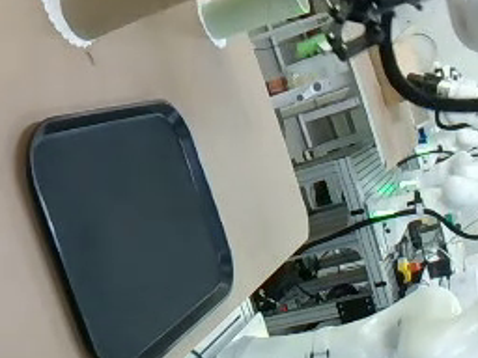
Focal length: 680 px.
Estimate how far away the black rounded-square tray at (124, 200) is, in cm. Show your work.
Actual size ≈ 26.4 cm
Edges: (93, 112), (173, 341)
Apparent size = √((173 − 93)² + (341 − 112)²) = 243 px
Depth = focal length × actual size ÷ apparent size = 680 × 26.4 ÷ 243 = 73.9 cm
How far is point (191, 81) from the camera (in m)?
0.947
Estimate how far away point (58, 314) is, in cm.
59.7
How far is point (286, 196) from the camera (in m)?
1.185
